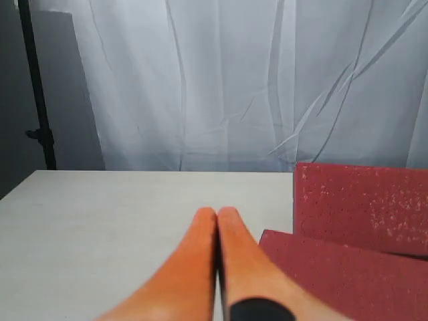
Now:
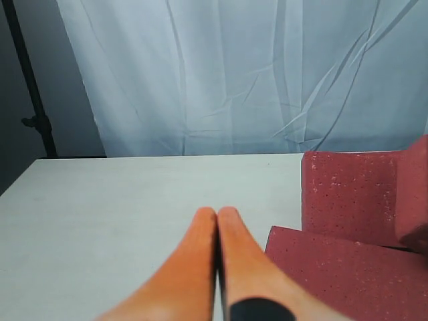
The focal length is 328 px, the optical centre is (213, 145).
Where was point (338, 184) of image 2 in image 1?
[326, 192]
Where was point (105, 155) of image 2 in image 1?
[106, 169]
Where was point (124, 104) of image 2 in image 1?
[127, 120]
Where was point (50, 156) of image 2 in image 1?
[50, 168]
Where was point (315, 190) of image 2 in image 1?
[305, 197]
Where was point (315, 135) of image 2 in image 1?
[306, 155]
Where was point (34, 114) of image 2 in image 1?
[38, 127]
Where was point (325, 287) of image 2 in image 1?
[314, 282]
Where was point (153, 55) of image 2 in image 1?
[157, 75]
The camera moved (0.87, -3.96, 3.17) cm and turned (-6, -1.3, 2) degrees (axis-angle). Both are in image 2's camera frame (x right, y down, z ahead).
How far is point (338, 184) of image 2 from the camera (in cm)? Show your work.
Match in image 1: (326, 192)
Lens distortion: small
With the camera's turn undone = (326, 192) rotated by (6, 1.3, -2) degrees = (334, 154)
Parallax in y = 154 - 184 = -30 px
Pixels from centre = 154 - 145 = 9 px
Depth = (focal length * move down - pixels from centre * move ahead) / parallax = (328 * (-3.96) - 9 * 3.17) / (-30) = (-1298.88 - 28.53) / (-30) = -1327.41 / (-30) = 44.2 cm
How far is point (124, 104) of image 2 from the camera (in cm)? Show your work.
Match in image 1: (127, 120)
Lens distortion: small
With the camera's turn undone = (127, 120) rotated by (6, 1.3, -2) degrees = (132, 88)
Parallax in y = 88 - 104 = -16 px
Pixels from centre = 88 - 145 = -57 px
Depth = (focal length * move down - pixels from centre * move ahead) / parallax = (328 * (-3.96) - (-57) * 3.17) / (-16) = (-1298.88 - (-180.69)) / (-16) = -1118.19 / (-16) = 69.9 cm
